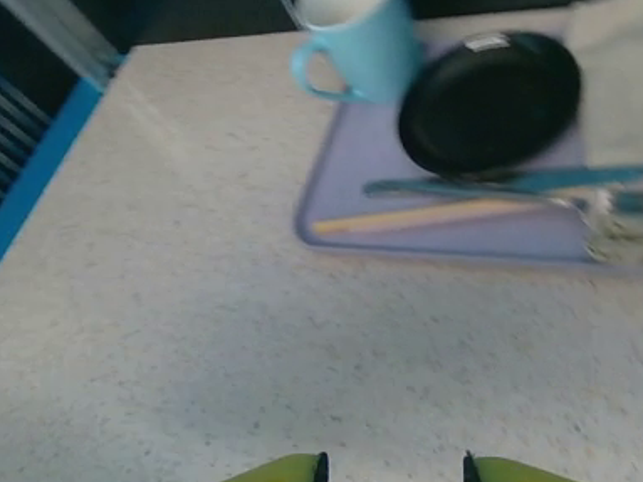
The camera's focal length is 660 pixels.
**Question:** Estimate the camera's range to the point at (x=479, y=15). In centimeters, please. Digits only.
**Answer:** 60.1

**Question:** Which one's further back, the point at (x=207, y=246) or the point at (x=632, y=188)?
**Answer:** point at (x=207, y=246)

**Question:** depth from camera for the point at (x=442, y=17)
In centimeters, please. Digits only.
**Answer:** 62.3

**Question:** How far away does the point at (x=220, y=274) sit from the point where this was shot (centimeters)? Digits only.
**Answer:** 57.2

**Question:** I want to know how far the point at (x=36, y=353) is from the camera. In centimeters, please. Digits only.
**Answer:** 62.8

